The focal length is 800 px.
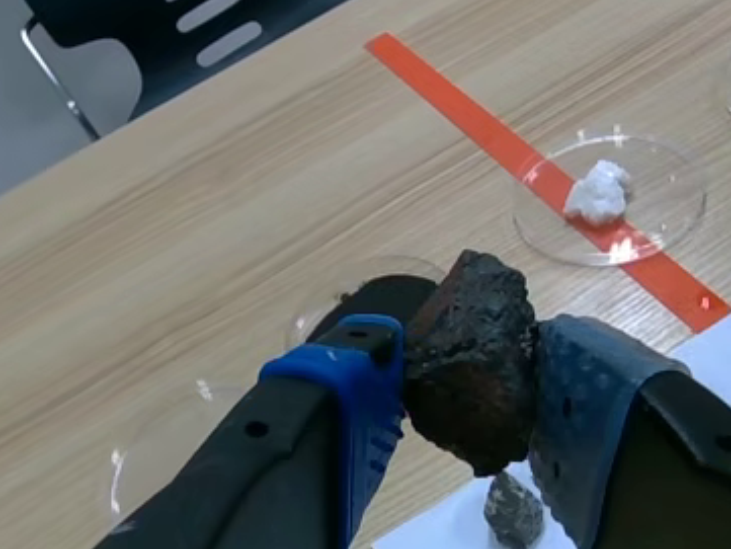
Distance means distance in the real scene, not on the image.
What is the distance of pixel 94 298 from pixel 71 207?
9.6 cm

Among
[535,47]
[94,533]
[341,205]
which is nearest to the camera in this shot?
[94,533]

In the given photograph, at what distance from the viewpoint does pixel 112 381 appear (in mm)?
410

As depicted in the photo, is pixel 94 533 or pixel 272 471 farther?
pixel 94 533

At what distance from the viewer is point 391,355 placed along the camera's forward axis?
0.418 feet

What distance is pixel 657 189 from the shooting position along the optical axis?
1.288 ft

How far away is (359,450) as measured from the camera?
12.0 centimetres

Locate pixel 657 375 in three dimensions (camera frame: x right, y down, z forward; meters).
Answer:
(0.040, 0.014, 0.107)

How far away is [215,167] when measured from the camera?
1.675 feet

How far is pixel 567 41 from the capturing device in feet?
1.620

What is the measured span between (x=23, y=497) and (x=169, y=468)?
7.7cm

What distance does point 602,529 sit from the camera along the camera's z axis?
11.5cm

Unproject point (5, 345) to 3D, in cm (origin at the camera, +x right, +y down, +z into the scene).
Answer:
(-20.5, 4.1, 45.3)

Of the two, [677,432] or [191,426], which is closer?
[677,432]

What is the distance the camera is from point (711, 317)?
335 millimetres

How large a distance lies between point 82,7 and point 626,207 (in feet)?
2.744

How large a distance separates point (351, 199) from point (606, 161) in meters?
0.138

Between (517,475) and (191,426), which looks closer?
(517,475)

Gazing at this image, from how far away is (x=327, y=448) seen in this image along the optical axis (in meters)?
0.110

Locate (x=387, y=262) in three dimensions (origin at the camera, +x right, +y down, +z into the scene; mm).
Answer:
(11, -6, 411)

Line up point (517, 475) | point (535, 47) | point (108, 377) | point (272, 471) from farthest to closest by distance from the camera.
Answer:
point (535, 47) > point (108, 377) > point (517, 475) > point (272, 471)

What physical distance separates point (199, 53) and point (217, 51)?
0.033 meters

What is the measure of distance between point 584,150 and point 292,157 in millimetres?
174
